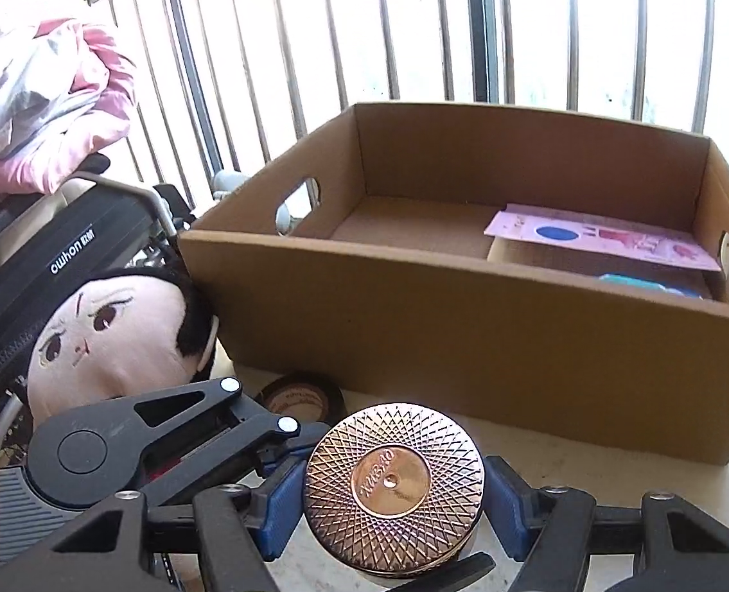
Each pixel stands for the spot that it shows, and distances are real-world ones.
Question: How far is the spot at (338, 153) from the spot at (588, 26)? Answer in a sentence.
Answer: The spot at (338, 153) and the spot at (588, 26) are 582 millimetres apart.

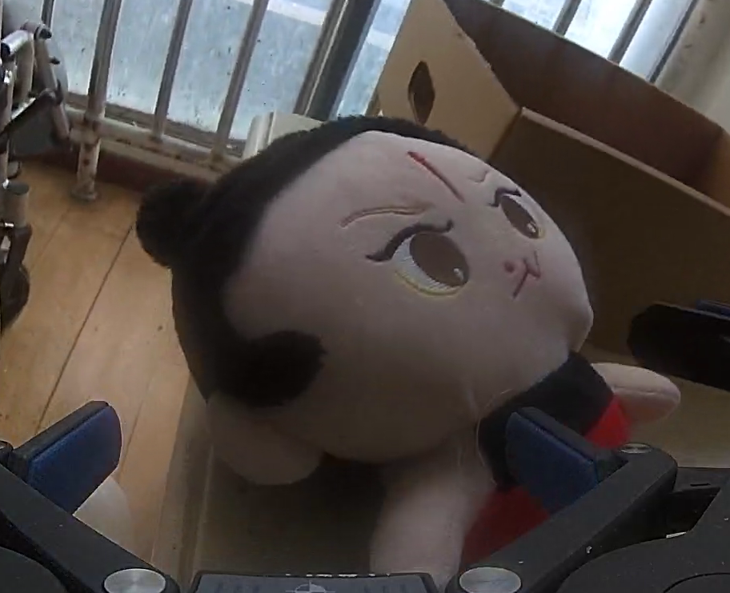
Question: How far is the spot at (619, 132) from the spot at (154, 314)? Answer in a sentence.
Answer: The spot at (619, 132) and the spot at (154, 314) are 659 millimetres apart.

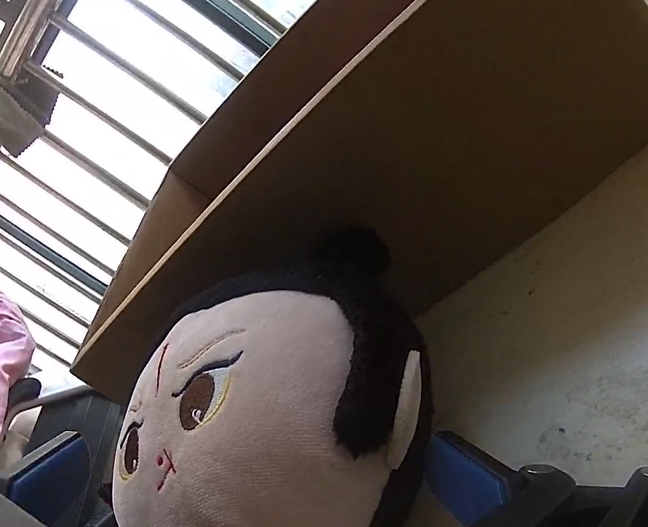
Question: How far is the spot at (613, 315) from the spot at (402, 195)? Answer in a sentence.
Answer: The spot at (613, 315) and the spot at (402, 195) are 98 millimetres apart.

